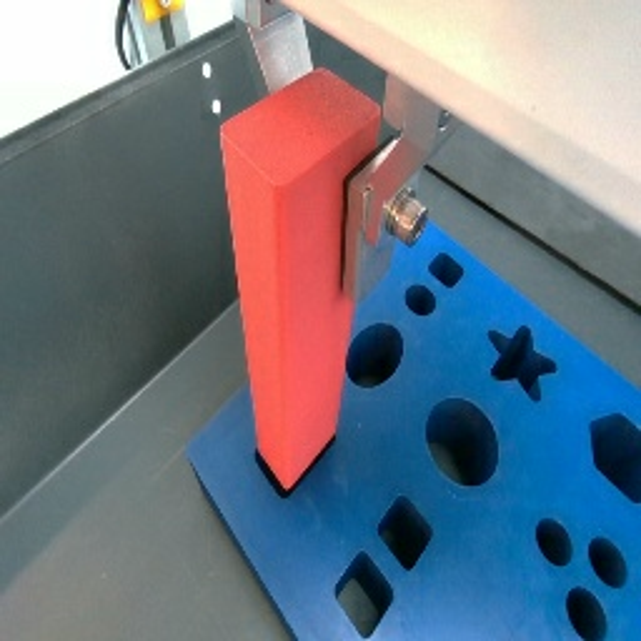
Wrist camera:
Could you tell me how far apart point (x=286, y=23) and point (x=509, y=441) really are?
0.208 m
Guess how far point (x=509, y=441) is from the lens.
0.231 m
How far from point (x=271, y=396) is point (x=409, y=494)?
0.101 m
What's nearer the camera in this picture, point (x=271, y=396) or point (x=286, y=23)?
point (x=286, y=23)
